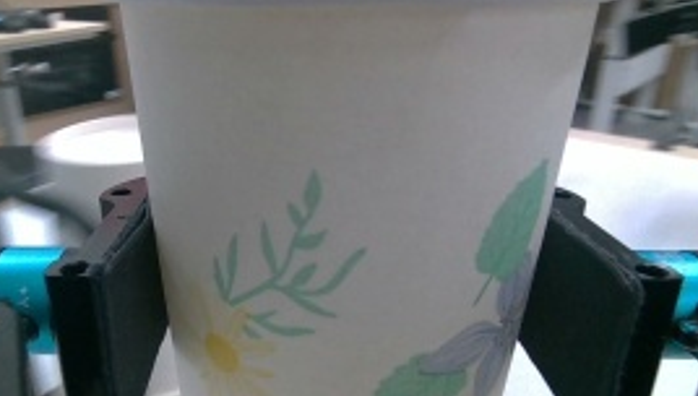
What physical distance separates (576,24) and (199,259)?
5.3cm

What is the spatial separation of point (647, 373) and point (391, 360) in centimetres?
3.3

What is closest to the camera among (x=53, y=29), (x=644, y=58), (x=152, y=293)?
(x=152, y=293)

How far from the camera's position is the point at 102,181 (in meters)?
0.153

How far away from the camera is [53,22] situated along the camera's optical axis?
62.56 inches

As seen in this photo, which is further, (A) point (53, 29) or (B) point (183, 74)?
(A) point (53, 29)

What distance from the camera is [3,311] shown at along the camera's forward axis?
0.212 feet

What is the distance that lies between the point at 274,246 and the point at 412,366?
0.082ft

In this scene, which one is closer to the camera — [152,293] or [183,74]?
[183,74]

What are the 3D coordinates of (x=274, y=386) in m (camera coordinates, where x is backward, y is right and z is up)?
(-0.076, -0.010, -0.026)

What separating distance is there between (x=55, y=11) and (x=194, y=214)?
285.2 centimetres

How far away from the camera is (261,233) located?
0.067 m

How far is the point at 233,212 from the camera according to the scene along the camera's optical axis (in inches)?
2.64

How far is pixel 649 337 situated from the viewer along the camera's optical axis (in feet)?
0.249

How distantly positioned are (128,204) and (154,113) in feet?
0.084

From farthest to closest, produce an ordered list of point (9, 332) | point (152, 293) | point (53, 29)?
point (53, 29)
point (152, 293)
point (9, 332)

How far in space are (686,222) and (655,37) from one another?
140 mm

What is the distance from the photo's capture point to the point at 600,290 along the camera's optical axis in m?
0.079

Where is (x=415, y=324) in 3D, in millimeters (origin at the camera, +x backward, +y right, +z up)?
(-71, 8, -16)

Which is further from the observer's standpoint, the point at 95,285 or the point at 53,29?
the point at 53,29

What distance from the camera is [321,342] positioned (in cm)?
7.1

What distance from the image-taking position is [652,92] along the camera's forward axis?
3300 millimetres

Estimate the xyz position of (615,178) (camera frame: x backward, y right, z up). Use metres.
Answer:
(-0.541, 0.239, 0.017)
